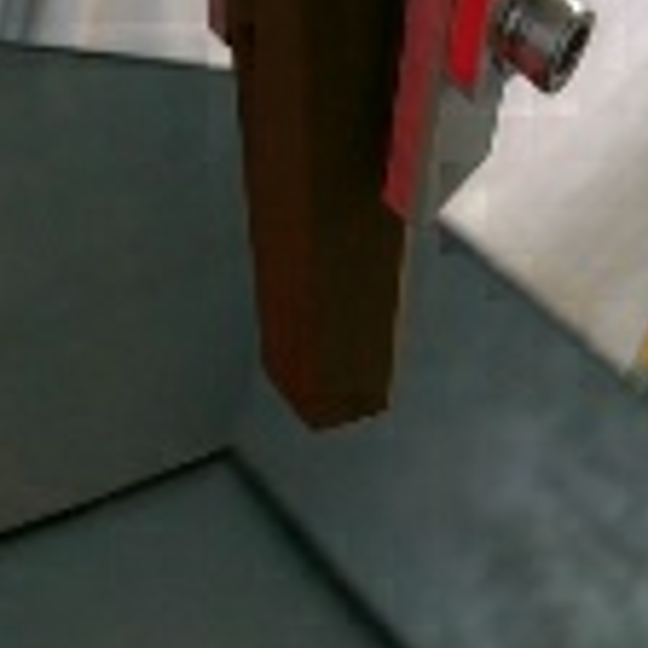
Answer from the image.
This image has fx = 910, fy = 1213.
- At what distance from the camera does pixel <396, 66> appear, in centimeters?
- 12.4cm
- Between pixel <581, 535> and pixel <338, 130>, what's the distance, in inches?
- 19.2in
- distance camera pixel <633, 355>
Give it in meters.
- 0.701m
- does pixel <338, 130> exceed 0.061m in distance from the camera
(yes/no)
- yes
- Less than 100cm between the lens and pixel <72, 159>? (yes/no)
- yes
